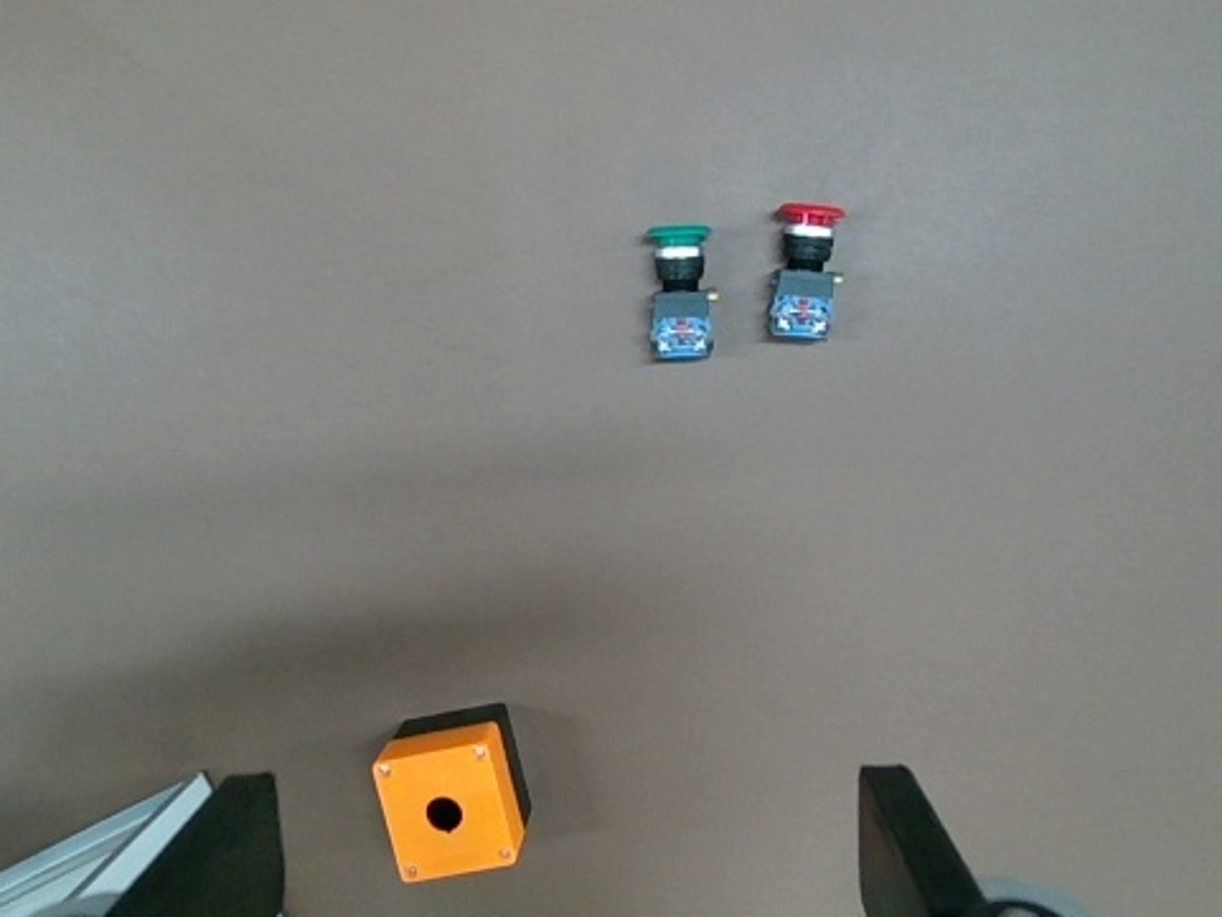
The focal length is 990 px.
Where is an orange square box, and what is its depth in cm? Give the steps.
Location: (453, 793)
Edges: (383, 809), (520, 784)
Size in pixels = sqrt((520 - 383)**2 + (809 - 784)**2) = 139 px
Physical size ~ 8.3 cm
Distance from the camera = focal length * physical size / size in pixels = 990 * 8.3 / 139 = 59.1 cm
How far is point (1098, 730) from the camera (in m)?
0.619
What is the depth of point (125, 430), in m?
0.630
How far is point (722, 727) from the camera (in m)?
0.633
